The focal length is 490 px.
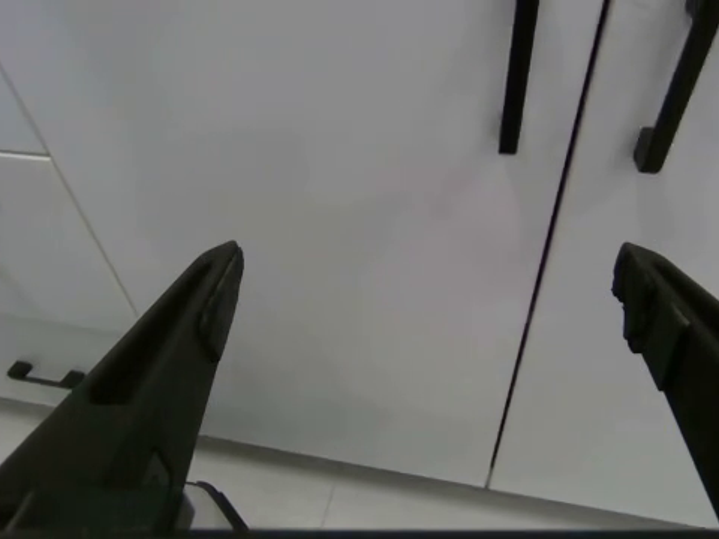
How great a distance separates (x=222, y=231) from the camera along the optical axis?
1.350 ft

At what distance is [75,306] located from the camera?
560mm

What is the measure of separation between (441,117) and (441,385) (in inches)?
11.50

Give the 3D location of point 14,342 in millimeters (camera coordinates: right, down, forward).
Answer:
(-449, 95, 665)

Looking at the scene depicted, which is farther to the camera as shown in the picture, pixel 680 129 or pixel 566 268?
pixel 566 268

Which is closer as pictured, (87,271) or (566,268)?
(566,268)

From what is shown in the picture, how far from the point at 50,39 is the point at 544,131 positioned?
12.53 inches

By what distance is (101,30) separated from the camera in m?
0.311

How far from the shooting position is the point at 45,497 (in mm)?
63

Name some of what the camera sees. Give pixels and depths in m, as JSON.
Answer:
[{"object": "doors", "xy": [340, 223], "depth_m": 0.372}]

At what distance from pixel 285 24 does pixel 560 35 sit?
15.1 cm

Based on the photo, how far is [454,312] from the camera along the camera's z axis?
40.8cm

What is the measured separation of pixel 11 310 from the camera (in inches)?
23.73

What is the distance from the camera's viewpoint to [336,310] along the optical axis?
0.448 metres

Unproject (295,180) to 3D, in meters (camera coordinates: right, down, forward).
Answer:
(-0.045, -0.064, 0.354)

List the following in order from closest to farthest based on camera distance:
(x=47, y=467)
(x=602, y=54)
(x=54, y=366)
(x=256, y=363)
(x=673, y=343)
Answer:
1. (x=47, y=467)
2. (x=673, y=343)
3. (x=602, y=54)
4. (x=256, y=363)
5. (x=54, y=366)

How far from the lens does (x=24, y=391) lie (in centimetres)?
77.9

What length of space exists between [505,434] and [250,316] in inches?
12.05
